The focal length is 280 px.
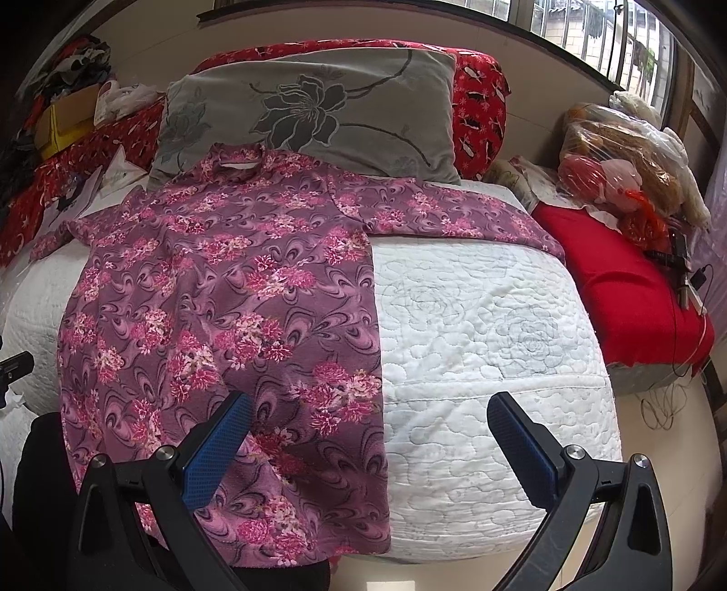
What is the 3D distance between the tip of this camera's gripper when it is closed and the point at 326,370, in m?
0.088

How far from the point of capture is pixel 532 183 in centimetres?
61.1

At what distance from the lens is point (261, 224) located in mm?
319

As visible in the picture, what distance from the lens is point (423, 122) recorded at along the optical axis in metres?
0.410

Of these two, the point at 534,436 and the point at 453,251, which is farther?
the point at 453,251

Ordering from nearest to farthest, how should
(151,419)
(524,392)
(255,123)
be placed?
(151,419) < (524,392) < (255,123)

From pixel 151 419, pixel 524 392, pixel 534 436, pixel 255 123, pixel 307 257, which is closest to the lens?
pixel 534 436

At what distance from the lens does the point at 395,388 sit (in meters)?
0.214

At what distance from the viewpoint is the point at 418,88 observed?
377 millimetres

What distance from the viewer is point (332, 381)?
0.207m

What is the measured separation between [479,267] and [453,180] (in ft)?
0.849

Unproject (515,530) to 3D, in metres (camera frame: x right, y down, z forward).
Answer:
(0.127, 0.189, 0.159)

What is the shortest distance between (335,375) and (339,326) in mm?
43

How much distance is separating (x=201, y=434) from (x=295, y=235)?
0.879 feet

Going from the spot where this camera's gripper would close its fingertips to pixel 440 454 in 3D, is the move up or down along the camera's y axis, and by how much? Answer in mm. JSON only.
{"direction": "down", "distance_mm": 74}

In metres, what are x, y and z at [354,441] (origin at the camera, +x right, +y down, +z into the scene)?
(-0.009, 0.093, 0.184)

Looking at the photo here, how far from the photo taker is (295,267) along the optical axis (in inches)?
10.77

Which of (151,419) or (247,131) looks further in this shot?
(247,131)

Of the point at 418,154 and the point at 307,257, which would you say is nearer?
the point at 307,257

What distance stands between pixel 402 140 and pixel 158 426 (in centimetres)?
52.0

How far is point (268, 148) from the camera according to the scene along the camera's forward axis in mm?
417

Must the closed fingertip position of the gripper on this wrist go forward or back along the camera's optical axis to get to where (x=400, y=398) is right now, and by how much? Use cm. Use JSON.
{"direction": "forward", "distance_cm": 8.1}

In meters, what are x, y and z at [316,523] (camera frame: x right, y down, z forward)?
(-0.041, 0.169, 0.172)

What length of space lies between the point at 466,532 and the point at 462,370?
5.72 inches

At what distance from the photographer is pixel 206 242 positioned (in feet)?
0.902

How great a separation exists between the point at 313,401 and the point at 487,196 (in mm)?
450

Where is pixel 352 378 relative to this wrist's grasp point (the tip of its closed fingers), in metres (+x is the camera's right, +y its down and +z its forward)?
(-0.013, 0.016, 0.081)
